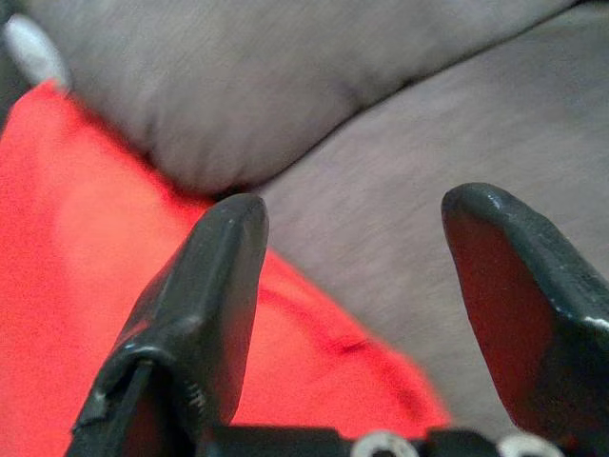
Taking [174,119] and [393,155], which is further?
[393,155]

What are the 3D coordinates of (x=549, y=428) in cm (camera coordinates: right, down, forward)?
(4.1, 3.5, 6.4)

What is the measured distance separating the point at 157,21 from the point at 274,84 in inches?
3.16

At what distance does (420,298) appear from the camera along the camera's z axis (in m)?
0.21

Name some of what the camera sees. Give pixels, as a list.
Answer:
- pillow (85, 287)

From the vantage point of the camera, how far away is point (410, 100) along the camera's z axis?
322mm

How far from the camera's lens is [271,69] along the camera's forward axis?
26.2cm

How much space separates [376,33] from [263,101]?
0.389 ft

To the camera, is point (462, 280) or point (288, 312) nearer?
point (462, 280)

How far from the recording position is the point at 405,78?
0.34 metres

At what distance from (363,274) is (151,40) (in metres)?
0.19

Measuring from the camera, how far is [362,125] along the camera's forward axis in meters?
0.31

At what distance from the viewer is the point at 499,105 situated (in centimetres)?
30.7

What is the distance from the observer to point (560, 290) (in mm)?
60

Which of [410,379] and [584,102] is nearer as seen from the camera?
[410,379]

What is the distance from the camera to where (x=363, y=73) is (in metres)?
0.31

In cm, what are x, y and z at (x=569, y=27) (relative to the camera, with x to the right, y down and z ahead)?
(28.8, -21.2, 41.3)

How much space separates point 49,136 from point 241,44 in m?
0.15
